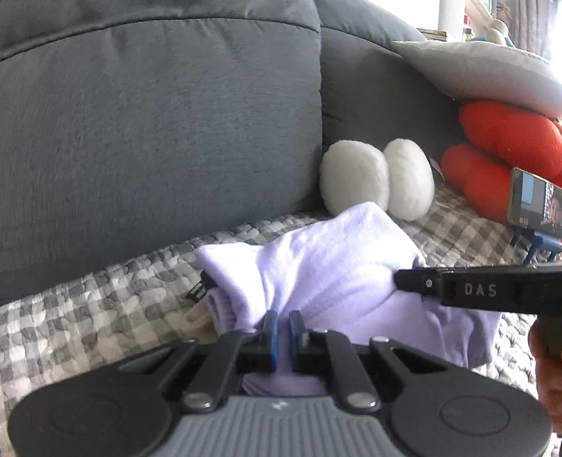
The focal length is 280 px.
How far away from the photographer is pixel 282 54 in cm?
31.2

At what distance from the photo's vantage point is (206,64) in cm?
25.7

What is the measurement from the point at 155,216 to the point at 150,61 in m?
0.165

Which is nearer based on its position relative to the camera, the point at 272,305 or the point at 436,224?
the point at 272,305

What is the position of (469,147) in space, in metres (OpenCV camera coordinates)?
(0.386, -0.176, 0.462)

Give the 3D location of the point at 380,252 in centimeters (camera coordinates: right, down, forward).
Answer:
(7.0, 1.6, 18.8)

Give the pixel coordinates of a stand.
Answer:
(542,241)

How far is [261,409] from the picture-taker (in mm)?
57

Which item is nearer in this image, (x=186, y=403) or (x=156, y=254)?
(x=186, y=403)

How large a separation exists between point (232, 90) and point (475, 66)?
1.437 feet

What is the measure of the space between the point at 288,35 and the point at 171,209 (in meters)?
0.280

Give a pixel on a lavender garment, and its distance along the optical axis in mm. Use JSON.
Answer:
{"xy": [319, 259], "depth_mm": 175}

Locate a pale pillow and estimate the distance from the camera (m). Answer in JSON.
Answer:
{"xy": [480, 69], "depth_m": 0.346}

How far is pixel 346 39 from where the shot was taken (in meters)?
0.416

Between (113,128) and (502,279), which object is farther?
(113,128)

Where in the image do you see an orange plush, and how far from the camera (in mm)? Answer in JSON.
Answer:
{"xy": [506, 147], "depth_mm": 360}

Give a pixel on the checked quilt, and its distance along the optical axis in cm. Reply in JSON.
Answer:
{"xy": [77, 308], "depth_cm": 20.3}

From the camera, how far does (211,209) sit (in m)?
0.285

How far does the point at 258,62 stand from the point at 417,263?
0.911 feet

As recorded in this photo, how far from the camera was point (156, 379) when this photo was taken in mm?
65

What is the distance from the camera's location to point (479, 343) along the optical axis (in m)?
0.143

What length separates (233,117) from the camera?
0.915 feet
